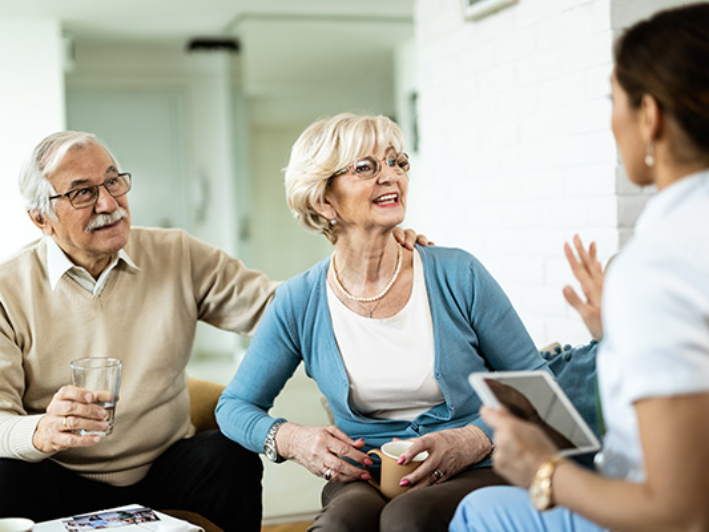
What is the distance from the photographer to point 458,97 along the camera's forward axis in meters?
3.20

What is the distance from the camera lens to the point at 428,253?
1.92 metres

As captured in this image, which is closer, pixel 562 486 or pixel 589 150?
pixel 562 486

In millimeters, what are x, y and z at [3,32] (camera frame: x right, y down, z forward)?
(-2371, -1576, 5584)

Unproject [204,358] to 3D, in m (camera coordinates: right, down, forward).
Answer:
(-1.28, 0.79, 7.06)

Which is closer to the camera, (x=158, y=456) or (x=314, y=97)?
(x=158, y=456)

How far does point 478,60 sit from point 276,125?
3.30 meters

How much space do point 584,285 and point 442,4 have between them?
2.17 meters

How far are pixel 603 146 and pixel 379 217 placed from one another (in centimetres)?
93

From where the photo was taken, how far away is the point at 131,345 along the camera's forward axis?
6.94 feet

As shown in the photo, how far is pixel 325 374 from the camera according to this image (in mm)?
1885

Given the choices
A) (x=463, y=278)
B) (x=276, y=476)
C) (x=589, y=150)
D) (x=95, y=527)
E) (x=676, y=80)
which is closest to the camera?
(x=676, y=80)

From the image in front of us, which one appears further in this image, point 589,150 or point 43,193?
point 589,150

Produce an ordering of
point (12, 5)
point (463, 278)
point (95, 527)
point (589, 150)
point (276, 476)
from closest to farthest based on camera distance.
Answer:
point (95, 527), point (463, 278), point (589, 150), point (276, 476), point (12, 5)

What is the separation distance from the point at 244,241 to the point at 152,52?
6.12 feet

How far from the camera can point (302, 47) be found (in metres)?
6.05

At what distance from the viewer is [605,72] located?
7.91ft

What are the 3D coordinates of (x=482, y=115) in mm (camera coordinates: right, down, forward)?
(471, -557, 3058)

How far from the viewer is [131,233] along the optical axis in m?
2.29

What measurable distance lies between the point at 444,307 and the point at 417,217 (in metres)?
4.20

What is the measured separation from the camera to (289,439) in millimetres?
1780

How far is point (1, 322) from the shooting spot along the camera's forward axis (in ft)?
6.56

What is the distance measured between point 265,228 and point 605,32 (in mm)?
4115
